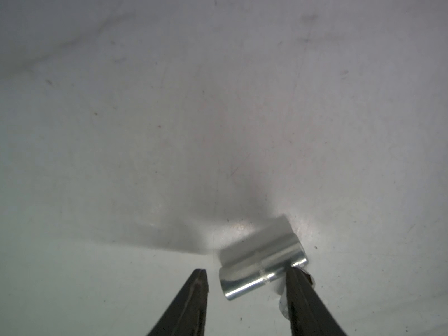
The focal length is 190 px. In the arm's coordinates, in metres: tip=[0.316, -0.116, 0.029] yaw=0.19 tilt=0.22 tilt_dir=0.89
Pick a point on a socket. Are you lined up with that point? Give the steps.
Socket: at (263, 267)
Going straight down, the gripper lands at: (234, 250)
Gap right in the image ≈ 0.016 m
Gap up in the image ≈ -0.004 m
Image right, in the arm's axes = (cos(yaw), sin(yaw)) = (cos(0.19), sin(0.19)) = (0.982, 0.189)
Image up, in the arm's axes = (-sin(yaw), cos(yaw)) = (-0.189, 0.982)
Move = gap right × image right + gap up × image up = 0.016 × (0.982, 0.189) + (-0.004) × (-0.189, 0.982) = (0.016, -0.001) m
Target = tip + move = (0.316, -0.116) + (0.016, -0.001) = (0.332, -0.117) m
Length of the move = √(0.016² + (-0.001)²) = 0.016 m
Lined up (within 0.02 m)? 0.016 < 0.02, so yes
